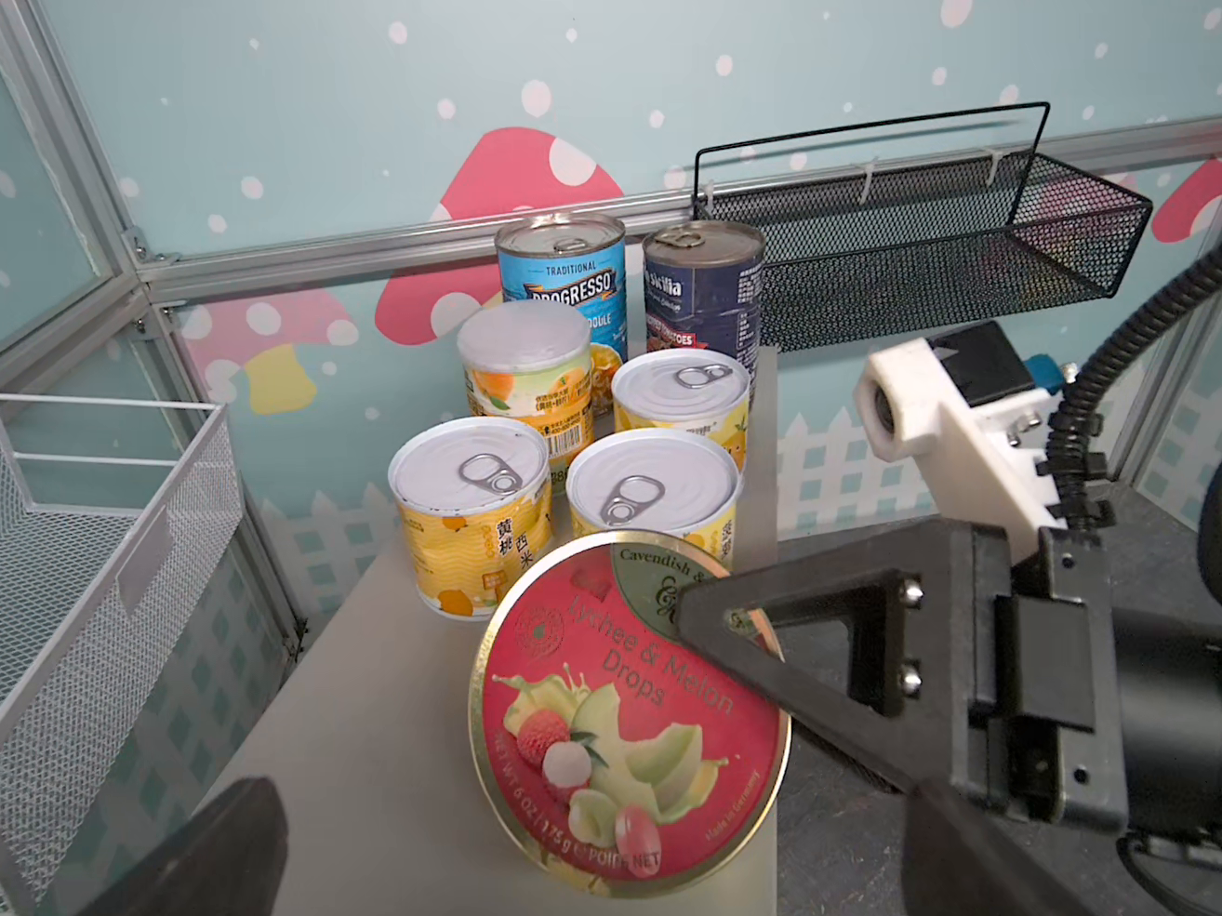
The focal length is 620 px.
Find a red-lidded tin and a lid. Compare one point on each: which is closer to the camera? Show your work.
Red-lidded tin: at (631, 754), depth ≈ 19.2 cm
Lid: at (526, 336), depth ≈ 34.3 cm
Comparison: 19.2 < 34.3
Closer: red-lidded tin
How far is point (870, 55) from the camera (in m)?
0.611
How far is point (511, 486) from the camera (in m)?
0.280
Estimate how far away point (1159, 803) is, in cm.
15.5
